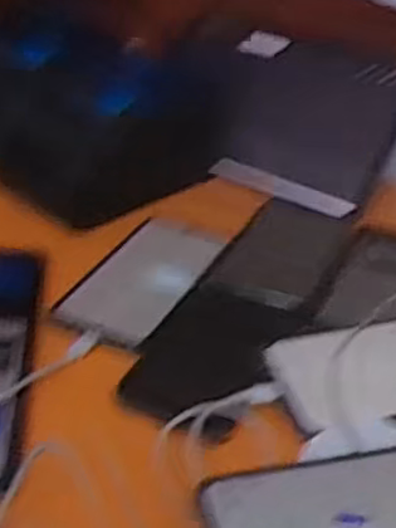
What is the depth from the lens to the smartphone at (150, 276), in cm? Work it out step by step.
Edge pixels: (52, 316), (226, 242)
Actual size parallel to the image plane ~ 14.5 cm
Size in pixels = sqrt((226 - 52)**2 + (316 - 242)**2) = 189 px
Focal length ~ 810 px
Depth = focal length * actual size / size in pixels = 810 * 14.5 / 189 = 62.1 cm
